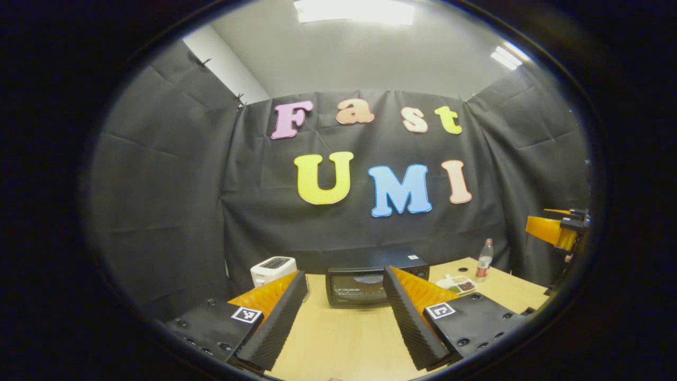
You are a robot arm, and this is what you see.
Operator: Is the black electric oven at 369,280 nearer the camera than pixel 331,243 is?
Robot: yes
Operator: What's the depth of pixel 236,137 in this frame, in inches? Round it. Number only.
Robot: 41
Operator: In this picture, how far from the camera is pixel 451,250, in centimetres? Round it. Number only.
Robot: 80
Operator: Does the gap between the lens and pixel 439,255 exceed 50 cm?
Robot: yes
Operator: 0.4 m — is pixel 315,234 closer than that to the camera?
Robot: no
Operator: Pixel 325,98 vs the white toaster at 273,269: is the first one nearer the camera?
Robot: no
